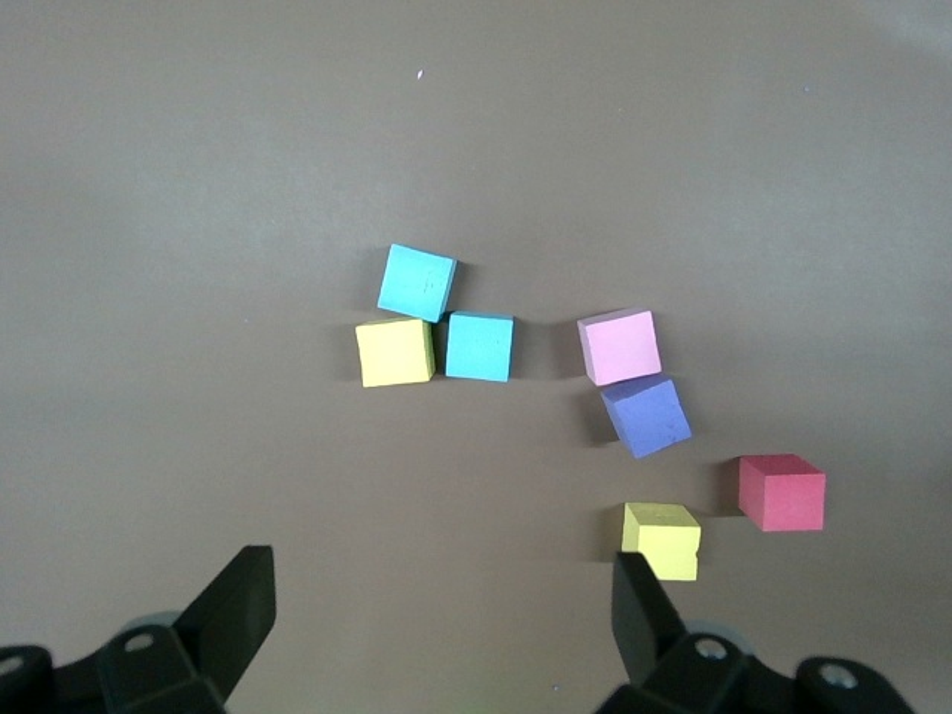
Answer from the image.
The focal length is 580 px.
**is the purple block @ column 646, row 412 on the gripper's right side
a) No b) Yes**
b

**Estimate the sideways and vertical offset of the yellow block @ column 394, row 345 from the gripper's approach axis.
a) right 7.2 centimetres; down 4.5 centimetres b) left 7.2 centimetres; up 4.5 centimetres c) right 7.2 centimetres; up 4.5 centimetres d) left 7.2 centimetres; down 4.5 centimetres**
b

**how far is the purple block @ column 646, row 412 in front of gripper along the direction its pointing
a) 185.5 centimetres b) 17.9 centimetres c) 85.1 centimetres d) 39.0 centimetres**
d

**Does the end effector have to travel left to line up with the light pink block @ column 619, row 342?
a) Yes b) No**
b

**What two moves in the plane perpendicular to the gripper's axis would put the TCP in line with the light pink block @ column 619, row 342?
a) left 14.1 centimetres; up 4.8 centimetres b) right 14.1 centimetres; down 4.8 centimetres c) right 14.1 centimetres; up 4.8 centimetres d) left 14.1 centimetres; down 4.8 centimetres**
c

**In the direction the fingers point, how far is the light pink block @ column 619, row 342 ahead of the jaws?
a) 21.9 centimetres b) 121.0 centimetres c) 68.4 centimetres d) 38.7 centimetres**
d

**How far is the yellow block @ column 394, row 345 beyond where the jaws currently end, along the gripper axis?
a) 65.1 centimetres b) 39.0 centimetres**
b

